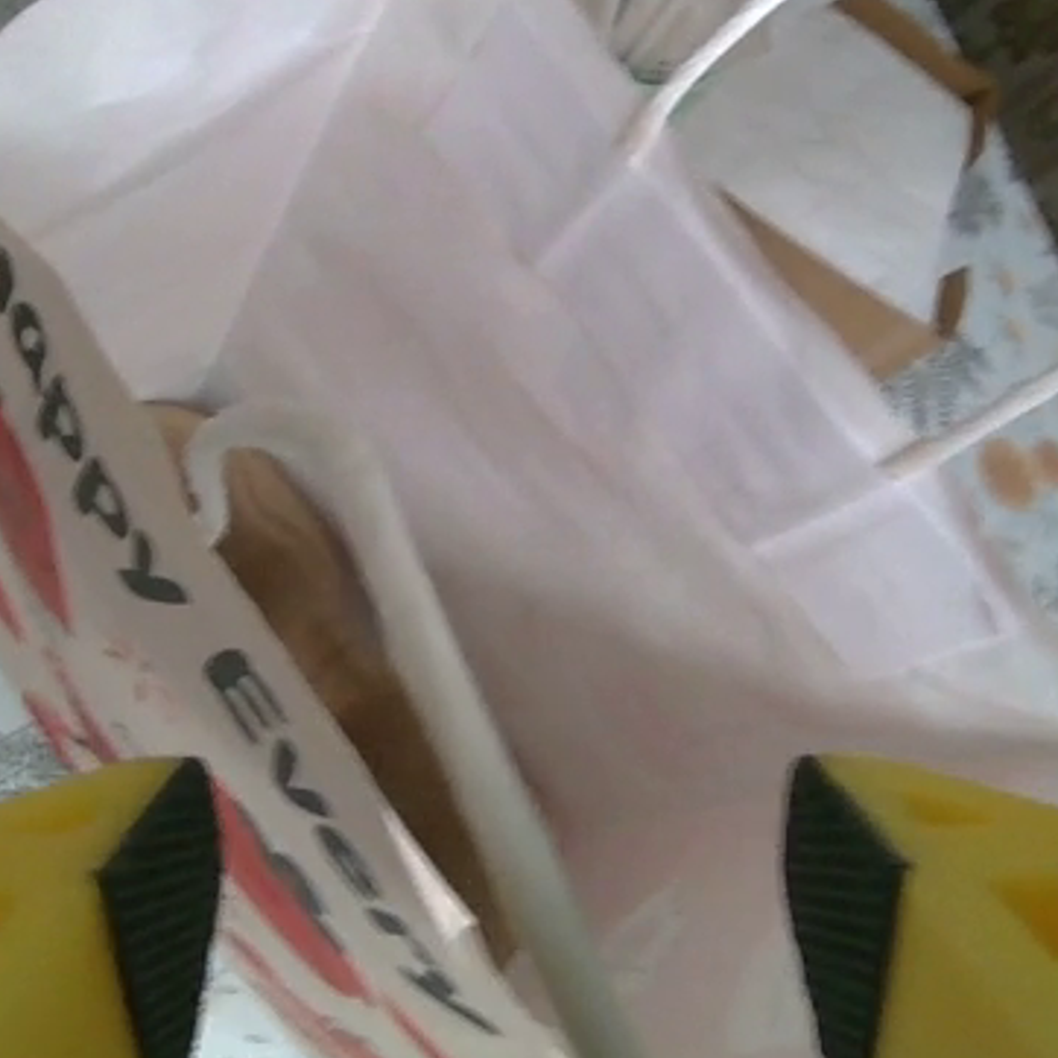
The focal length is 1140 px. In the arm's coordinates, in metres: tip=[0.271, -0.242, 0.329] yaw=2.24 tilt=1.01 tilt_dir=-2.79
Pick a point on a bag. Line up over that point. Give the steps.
Bag: pixel (305, 156)
Going straight down, the gripper lands at: (45, 938)
Error right in the image ≈ 0.011 m
Error up in the image ≈ 0.166 m
Image right, in the arm's axes = (cos(yaw), sin(yaw)) = (cos(2.24), sin(2.24)) = (-0.620, 0.784)
Image up, in the arm's axes = (-sin(yaw), cos(yaw)) = (-0.784, -0.620)
Move = error right * image right + error up * image up = 0.011 * (-0.620, 0.784) + 0.166 * (-0.784, -0.620) = (-0.137, -0.094) m
Target = tip + move = (0.271, -0.242) + (-0.137, -0.094) = (0.134, -0.336) m
Length of the move = sqrt((-0.137)^2 + (-0.094)^2) = 0.166 m
Lined up already (within 0.02 m)? 0.166 >= 0.02, so no
